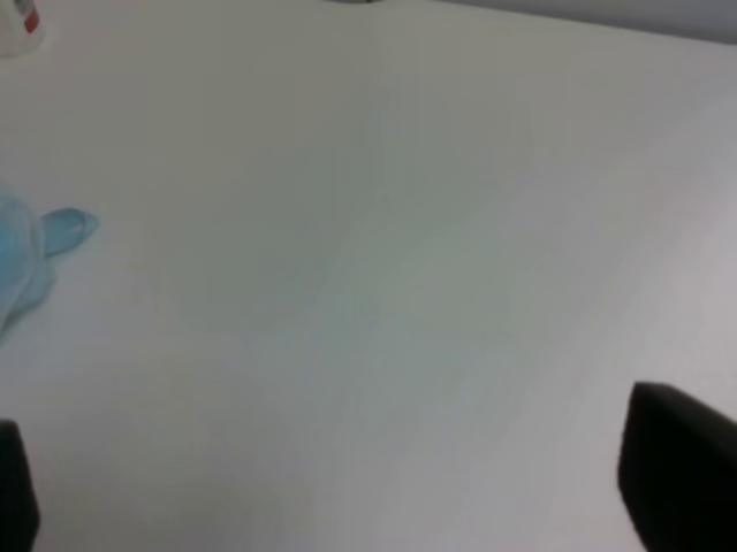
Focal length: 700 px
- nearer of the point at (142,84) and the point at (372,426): the point at (372,426)
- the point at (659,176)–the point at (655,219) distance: 4 cm
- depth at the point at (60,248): 44 cm
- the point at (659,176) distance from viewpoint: 49 cm
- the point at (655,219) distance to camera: 47 cm
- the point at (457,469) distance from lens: 37 cm
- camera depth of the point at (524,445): 38 cm
